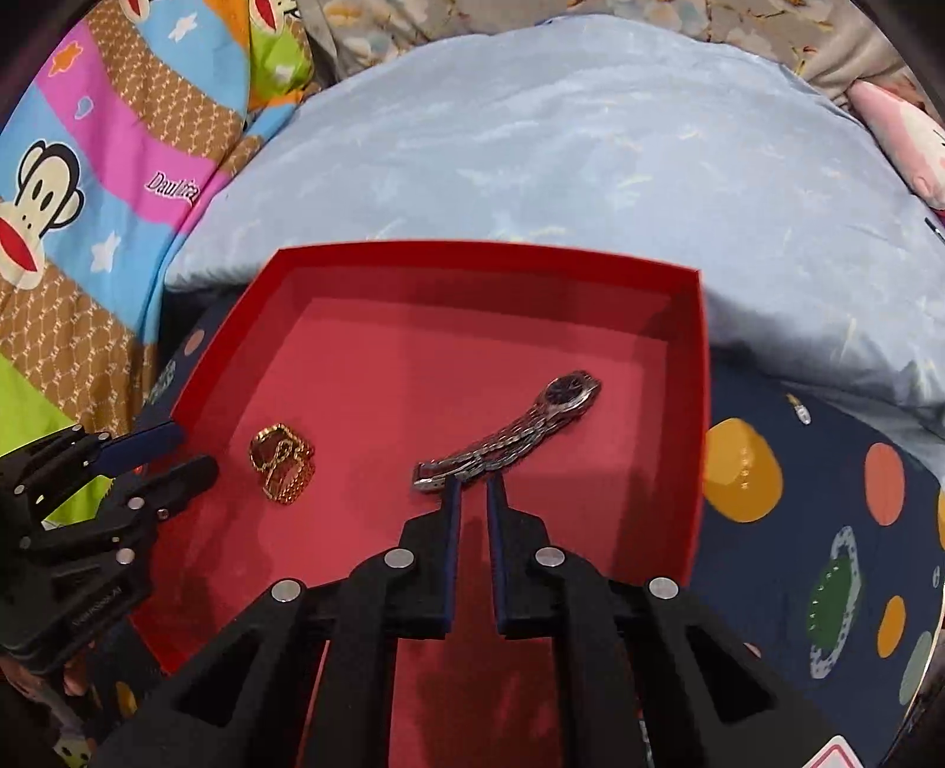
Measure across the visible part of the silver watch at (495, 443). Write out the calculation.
Physical size ≈ 9.0 cm
Opposite edges: (421, 490), (598, 380)
Size in pixels = √((598 - 421)² + (490 - 380)²) = 208 px
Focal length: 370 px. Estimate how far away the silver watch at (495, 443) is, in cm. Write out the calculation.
Distance = focal length · physical size / size in pixels = 370 · 9.0 / 208 = 16.0 cm
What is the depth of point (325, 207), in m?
0.238
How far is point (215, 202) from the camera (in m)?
0.338
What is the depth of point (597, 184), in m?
0.185
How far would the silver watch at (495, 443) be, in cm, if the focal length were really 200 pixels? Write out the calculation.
Distance = focal length · physical size / size in pixels = 200 · 9.0 / 208 = 8.7 cm
